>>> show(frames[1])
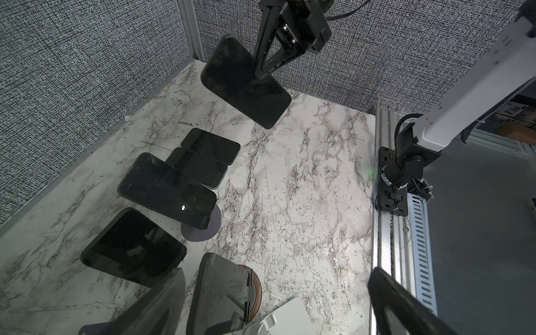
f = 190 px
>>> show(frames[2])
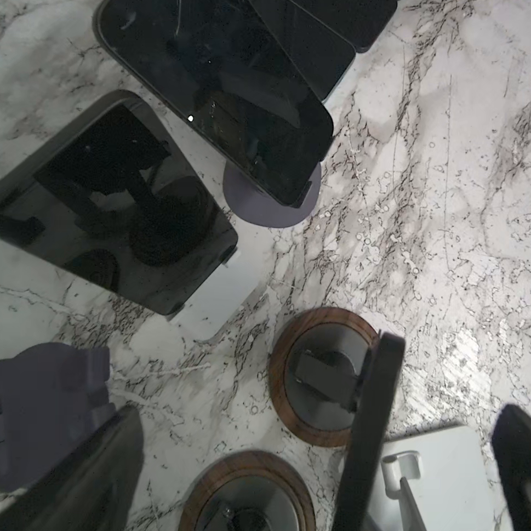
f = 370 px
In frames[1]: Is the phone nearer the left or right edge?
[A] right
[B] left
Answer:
B
